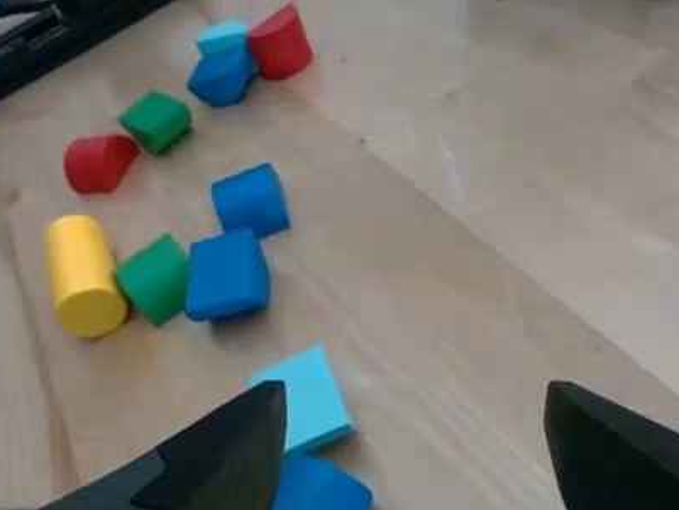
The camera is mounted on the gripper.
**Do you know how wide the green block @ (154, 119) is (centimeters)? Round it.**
3

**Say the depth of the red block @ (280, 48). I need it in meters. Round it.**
0.33

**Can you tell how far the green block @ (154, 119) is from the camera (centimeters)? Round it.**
32

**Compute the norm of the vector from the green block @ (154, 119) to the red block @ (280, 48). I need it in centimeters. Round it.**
9

